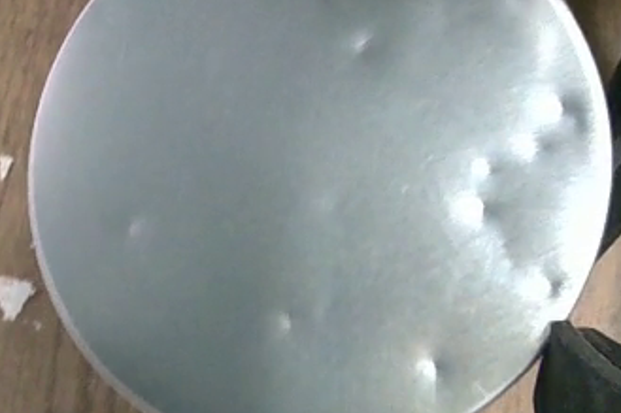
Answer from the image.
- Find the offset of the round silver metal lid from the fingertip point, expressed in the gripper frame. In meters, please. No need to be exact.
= right: 0.01, up: 0.02 and forward: 0.02
